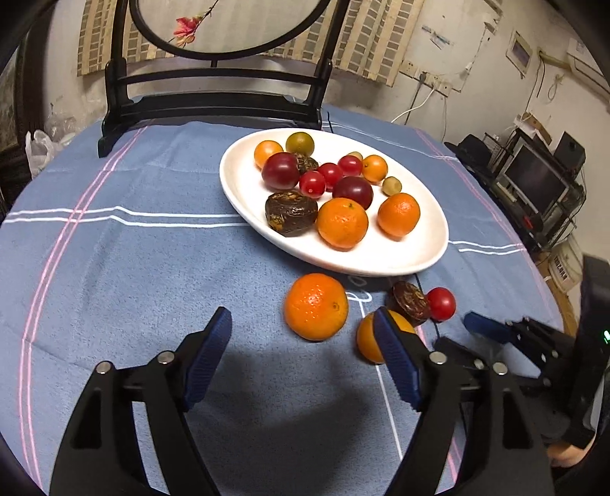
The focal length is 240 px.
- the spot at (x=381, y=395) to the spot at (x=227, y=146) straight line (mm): 336
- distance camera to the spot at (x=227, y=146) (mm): 295
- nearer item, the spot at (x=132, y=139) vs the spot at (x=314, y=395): spot at (x=314, y=395)
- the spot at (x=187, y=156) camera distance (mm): 256
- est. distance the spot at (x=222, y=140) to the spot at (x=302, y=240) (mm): 217
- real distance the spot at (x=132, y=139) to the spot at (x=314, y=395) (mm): 403
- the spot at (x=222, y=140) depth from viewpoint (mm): 300
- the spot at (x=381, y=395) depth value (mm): 134
